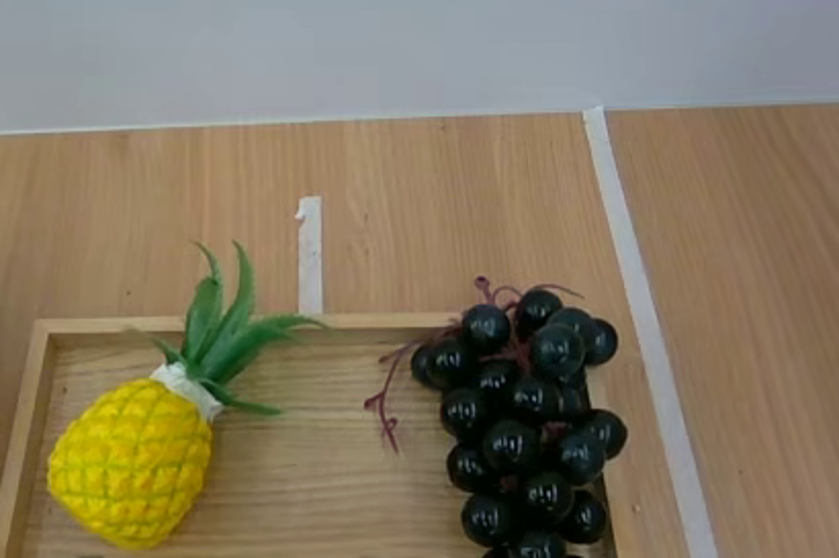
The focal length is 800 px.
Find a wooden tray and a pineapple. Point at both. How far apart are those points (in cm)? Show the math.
Wooden tray: at (310, 493), depth: about 34.5 cm
Pineapple: at (129, 462), depth: about 29.3 cm
Gap across the image: about 6.8 cm
Depth gap = 34.5 - 29.3 = 5.2 cm
Total distance = sqrt(gap across the image^2 + depth gap^2) = sqrt(6.8^2 + 5.2^2) = 8.6 cm
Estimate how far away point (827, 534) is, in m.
0.333
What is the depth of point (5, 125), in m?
0.465
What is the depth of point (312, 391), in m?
0.368
